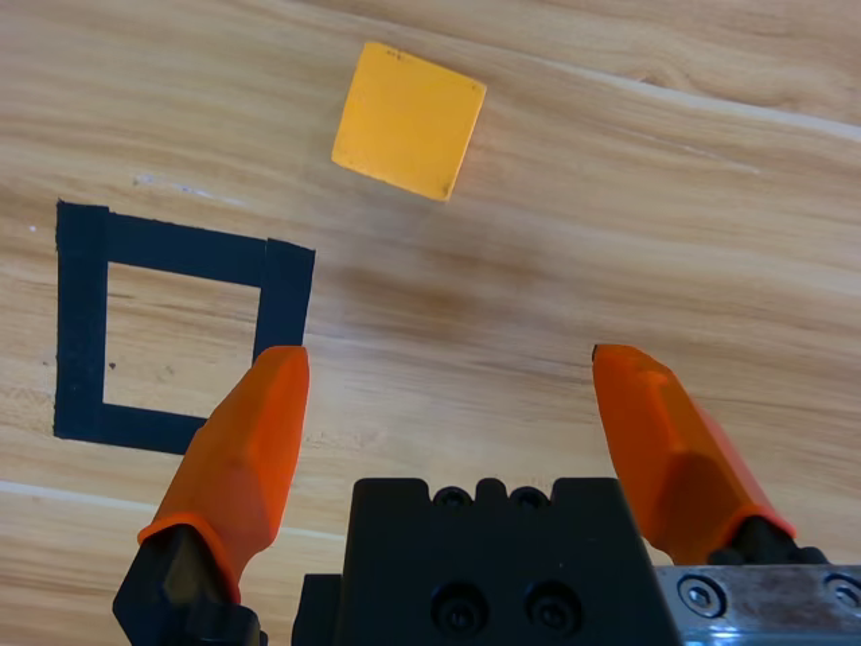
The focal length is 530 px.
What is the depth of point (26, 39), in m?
0.191
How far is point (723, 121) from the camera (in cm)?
20.3
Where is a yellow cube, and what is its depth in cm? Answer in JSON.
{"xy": [408, 117], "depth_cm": 16.4}
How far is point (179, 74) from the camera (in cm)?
19.5
